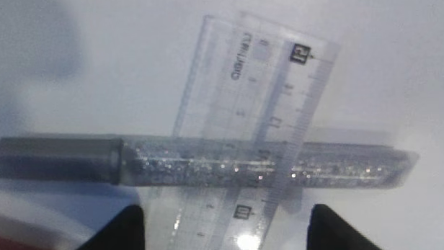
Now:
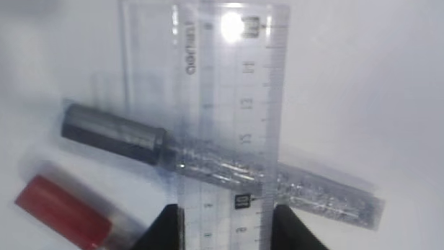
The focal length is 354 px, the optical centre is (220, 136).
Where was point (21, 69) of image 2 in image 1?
out of view
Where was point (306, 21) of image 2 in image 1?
out of view
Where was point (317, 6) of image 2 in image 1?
out of view
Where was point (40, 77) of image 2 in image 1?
out of view
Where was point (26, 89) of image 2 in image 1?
out of view
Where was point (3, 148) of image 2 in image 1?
out of view
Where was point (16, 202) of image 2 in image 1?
out of view
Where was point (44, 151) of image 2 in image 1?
out of view
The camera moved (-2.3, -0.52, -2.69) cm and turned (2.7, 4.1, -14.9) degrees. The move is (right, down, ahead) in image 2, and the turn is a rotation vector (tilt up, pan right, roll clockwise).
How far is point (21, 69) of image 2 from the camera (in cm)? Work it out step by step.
In image 1: out of view, so can't triangulate
Depth ~ 11.8 cm
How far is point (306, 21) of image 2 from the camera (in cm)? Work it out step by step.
In image 1: out of view, so can't triangulate
Depth ~ 12.7 cm
